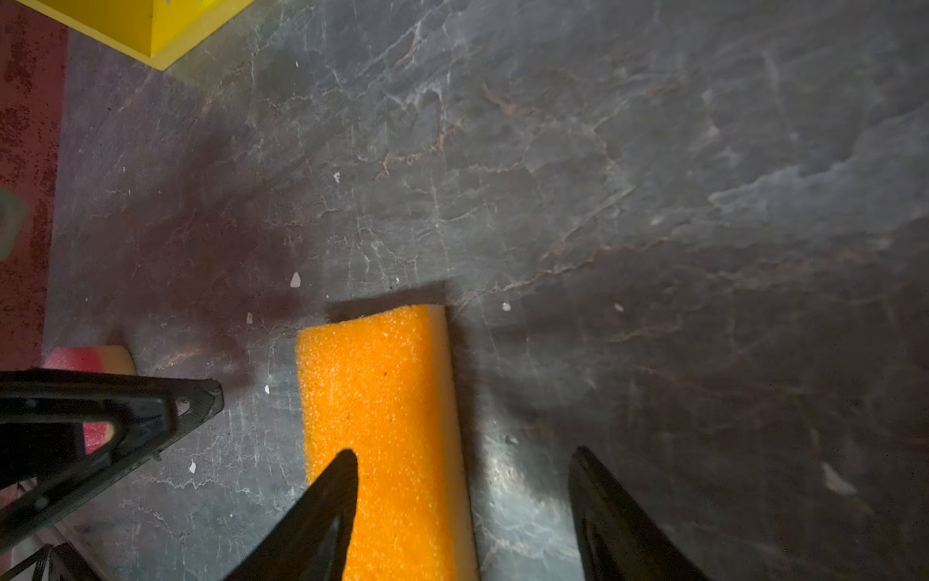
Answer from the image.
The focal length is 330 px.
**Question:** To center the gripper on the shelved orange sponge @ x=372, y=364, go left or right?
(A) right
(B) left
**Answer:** B

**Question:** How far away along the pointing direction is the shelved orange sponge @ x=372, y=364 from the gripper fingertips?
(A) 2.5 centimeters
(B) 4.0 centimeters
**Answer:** B

